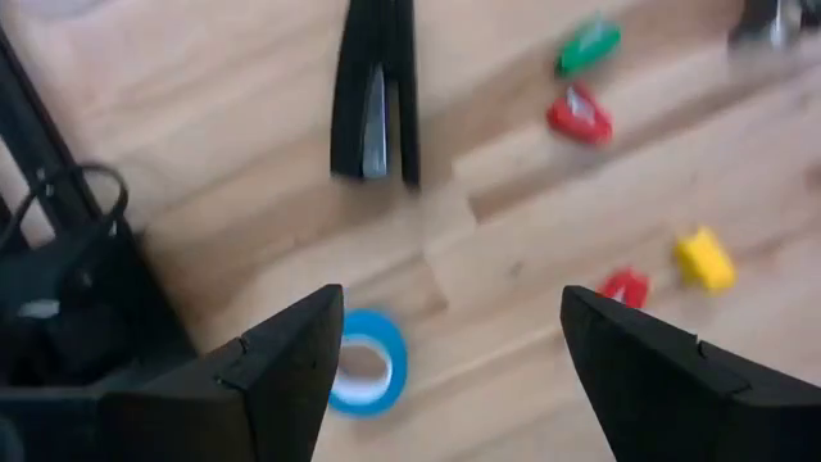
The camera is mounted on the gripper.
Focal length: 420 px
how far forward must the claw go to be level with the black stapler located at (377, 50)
approx. 6.2in
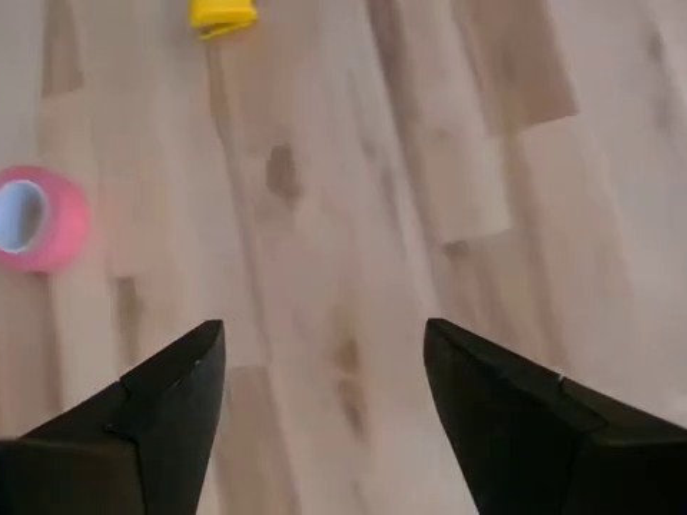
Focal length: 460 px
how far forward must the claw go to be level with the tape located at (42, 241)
approx. 6.0in
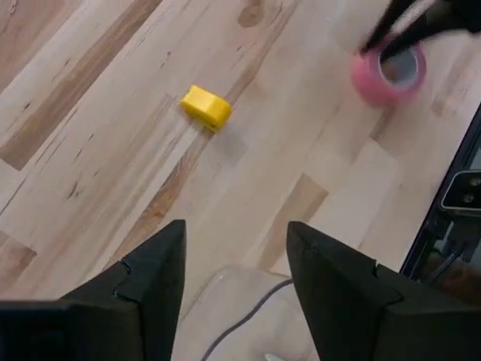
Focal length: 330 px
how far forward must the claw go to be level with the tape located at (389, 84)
approx. 7.8in
